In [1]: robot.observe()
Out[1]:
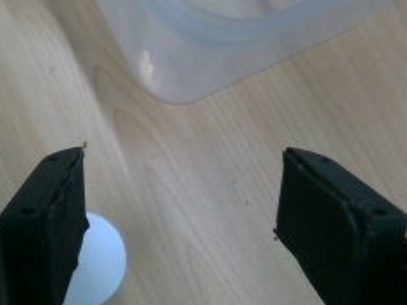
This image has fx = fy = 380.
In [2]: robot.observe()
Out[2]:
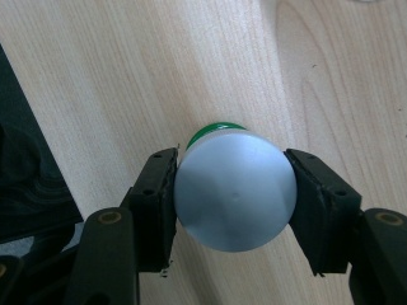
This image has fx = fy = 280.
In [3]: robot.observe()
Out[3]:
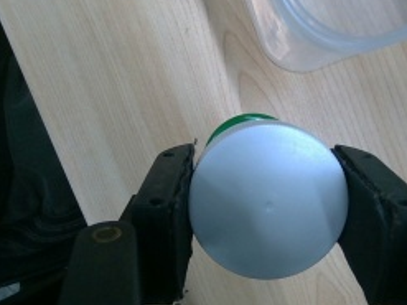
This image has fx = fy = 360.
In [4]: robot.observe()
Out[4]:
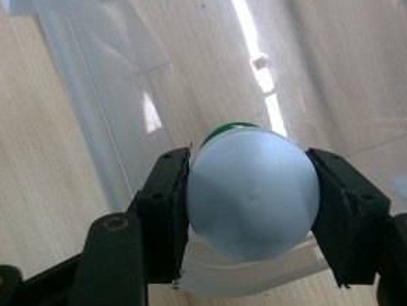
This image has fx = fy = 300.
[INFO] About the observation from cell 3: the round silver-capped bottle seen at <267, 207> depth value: 3.2 inches
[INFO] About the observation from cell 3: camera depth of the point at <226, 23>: 9.1 inches
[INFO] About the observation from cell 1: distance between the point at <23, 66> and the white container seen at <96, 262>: 5.0 inches
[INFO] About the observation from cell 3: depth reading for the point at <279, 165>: 3.2 inches
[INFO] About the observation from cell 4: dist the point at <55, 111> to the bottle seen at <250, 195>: 6.1 inches
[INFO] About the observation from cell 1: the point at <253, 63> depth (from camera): 9.5 inches
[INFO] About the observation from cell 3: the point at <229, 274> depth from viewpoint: 9.6 inches
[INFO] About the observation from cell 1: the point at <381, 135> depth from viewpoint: 10.1 inches
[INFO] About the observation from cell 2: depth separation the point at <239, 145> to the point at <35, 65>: 2.1 inches
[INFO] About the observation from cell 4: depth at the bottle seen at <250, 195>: 3.2 inches
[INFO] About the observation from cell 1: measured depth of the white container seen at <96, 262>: 5.9 inches
